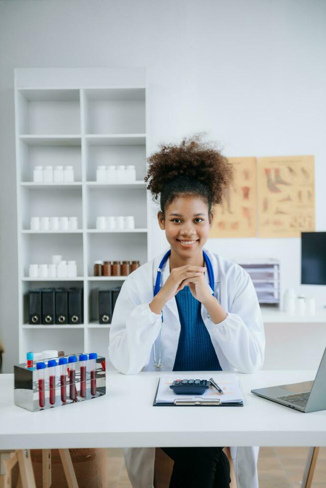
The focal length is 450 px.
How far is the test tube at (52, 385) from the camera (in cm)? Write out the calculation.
Edges: (52, 359), (52, 405)
Actual size ≈ 11.7 cm
Size in the image = 405 − 359 = 46 px
Distance from the camera = focal length × actual size / size in the image = 450 × 11.7 / 46 = 114.5 cm
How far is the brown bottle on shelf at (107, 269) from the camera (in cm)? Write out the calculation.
Edges: (107, 261), (107, 276)
Actual size ≈ 11.1 cm
Size in the image = 276 − 261 = 15 px
Distance from the camera = focal length × actual size / size in the image = 450 × 11.1 / 15 = 333.0 cm
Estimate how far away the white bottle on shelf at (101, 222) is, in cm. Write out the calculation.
Edges: (101, 216), (101, 230)
Actual size ≈ 10.1 cm
Size in the image = 230 − 216 = 14 px
Distance from the camera = focal length × actual size / size in the image = 450 × 10.1 / 14 = 324.6 cm
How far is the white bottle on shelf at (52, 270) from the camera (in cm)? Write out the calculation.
Edges: (52, 263), (52, 278)
Actual size ≈ 10.6 cm
Size in the image = 278 − 263 = 15 px
Distance from the camera = focal length × actual size / size in the image = 450 × 10.6 / 15 = 318.0 cm
